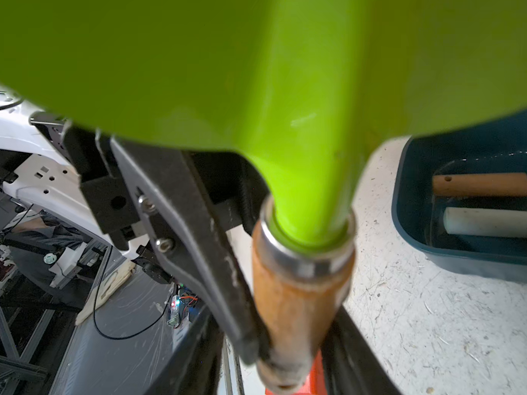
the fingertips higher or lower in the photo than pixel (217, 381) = Higher
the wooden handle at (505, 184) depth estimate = 25.1 centimetres
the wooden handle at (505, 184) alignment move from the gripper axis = Right by 23.3 centimetres / down by 3.4 centimetres
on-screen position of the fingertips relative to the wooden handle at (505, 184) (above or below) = Below
